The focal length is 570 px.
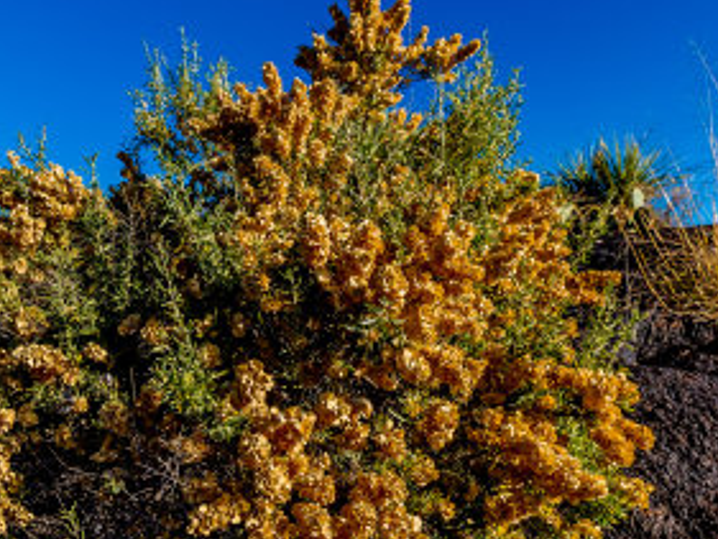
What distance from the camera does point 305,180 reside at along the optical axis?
135 inches

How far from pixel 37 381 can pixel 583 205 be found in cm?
617

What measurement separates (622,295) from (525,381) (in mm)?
3136

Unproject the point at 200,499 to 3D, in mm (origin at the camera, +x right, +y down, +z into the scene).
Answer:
(-626, 913, 2096)

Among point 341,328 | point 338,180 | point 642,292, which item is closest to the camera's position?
point 341,328

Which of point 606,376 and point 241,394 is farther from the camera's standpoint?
point 606,376

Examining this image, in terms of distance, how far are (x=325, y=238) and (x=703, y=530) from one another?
2680 mm

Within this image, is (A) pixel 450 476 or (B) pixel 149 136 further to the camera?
(B) pixel 149 136

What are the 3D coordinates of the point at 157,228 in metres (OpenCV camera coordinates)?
(-1.20, -0.25, 3.26)

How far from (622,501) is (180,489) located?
2008 millimetres

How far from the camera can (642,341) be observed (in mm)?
4980

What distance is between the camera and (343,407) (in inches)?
90.1

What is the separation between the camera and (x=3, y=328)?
2610mm

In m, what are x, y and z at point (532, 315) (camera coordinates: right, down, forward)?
(0.80, 0.26, 3.18)

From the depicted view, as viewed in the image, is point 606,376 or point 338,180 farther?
point 338,180

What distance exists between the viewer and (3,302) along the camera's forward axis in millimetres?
2639

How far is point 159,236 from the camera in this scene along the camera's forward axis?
297cm

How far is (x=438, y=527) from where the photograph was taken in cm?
268

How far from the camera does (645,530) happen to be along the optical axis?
343cm

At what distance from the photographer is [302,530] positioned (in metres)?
2.05

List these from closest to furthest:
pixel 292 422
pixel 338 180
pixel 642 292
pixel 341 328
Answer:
pixel 292 422
pixel 341 328
pixel 338 180
pixel 642 292

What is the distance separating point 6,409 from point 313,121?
236 centimetres

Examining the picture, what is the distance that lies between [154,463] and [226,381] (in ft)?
1.63
